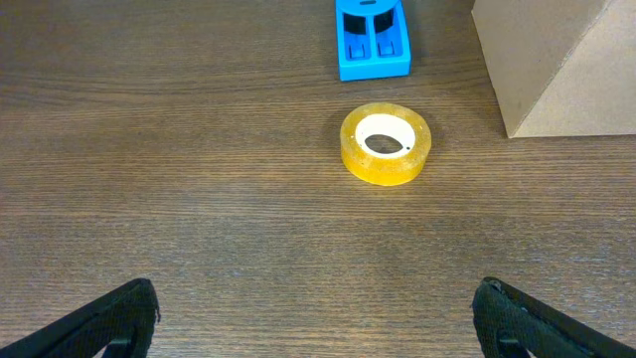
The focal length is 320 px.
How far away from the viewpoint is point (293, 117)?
0.241 m

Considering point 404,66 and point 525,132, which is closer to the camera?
point 525,132

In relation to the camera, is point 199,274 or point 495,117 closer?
point 199,274

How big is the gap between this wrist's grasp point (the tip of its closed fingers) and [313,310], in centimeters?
9.0

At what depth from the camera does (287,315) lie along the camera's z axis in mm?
177

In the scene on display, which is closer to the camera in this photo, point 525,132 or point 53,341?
point 53,341

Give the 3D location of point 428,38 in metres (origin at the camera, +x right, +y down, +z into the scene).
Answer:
(0.091, -0.118, 0.267)

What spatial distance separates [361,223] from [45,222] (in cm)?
21.6

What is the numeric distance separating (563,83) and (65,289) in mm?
310

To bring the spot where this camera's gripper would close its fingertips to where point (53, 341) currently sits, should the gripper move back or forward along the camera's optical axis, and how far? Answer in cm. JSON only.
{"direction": "back", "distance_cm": 3.5}

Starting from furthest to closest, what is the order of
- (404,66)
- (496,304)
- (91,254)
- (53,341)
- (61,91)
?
(61,91)
(404,66)
(91,254)
(496,304)
(53,341)

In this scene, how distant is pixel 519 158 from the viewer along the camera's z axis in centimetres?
20.7

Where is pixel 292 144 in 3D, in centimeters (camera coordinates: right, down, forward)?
(-1.9, -2.5, 23.0)

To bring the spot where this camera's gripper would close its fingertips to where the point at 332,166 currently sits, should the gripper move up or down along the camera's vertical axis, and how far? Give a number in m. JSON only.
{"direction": "up", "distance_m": 0.043}

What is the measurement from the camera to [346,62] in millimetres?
239

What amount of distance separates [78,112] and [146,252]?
153 mm

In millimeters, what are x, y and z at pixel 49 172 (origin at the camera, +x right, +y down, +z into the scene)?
(-204, -6, 241)

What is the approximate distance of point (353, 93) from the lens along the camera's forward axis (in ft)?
0.809

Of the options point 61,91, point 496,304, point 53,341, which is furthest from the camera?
point 61,91

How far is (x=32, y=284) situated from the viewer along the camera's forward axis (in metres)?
0.200

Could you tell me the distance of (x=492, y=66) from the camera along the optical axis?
0.773 ft

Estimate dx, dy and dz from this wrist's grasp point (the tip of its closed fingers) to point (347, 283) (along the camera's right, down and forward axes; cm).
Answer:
(1.7, 2.5, 8.6)

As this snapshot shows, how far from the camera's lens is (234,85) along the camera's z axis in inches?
10.41

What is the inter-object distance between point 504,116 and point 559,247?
0.091m

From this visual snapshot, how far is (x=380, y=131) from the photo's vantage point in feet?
0.718

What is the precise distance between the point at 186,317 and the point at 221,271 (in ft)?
0.100

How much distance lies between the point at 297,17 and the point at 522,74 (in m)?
0.196
